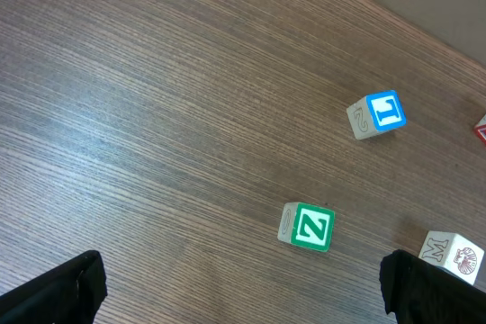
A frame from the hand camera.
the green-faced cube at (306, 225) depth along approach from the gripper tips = 9.7cm
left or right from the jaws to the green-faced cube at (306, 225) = right
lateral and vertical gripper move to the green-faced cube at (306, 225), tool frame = 4.2cm to the right, 5.9cm down
